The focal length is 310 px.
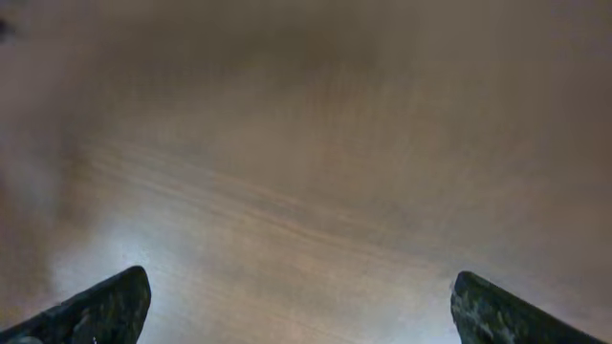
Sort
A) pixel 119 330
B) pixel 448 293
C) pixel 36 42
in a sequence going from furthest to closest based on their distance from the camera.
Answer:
1. pixel 36 42
2. pixel 448 293
3. pixel 119 330

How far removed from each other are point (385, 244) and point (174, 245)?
0.633ft

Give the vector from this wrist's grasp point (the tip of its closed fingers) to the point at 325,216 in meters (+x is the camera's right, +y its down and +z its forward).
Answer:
(0.019, 0.003, 0.171)

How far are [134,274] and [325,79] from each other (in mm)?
231

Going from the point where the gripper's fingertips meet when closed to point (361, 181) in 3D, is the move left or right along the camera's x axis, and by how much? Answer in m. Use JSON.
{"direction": "right", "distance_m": 0.050}

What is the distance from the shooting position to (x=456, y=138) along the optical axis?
25.1cm

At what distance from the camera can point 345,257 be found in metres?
0.259

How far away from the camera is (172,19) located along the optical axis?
316 mm

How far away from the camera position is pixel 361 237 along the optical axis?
0.848 feet

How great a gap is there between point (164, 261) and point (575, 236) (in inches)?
13.41

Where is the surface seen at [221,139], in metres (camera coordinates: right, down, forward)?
(-0.077, -0.030, 0.292)

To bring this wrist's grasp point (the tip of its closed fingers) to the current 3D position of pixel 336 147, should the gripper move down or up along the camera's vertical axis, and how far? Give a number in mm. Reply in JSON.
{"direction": "up", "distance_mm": 56}

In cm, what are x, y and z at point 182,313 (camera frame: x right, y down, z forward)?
(-11.2, 13.1, 28.4)

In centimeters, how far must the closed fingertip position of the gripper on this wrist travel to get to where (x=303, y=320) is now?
19.0

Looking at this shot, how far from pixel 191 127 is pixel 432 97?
22.0 cm

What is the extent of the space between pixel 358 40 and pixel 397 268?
0.198m

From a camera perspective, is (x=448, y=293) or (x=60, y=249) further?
(x=60, y=249)

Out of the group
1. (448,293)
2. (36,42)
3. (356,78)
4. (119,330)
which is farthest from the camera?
(36,42)

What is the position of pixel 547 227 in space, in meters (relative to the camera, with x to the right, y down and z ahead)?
(0.184, 0.042, 0.232)

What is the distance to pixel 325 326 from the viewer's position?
25.8 centimetres

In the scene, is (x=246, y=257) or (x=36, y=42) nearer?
(x=246, y=257)

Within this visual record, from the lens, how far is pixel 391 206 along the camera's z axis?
0.256 metres

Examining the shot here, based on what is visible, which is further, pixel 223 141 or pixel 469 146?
pixel 223 141

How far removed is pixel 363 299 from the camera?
9.98 inches

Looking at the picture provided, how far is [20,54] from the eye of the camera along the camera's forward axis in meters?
0.352

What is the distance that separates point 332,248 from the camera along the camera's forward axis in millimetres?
262

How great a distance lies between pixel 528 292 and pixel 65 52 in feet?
1.635
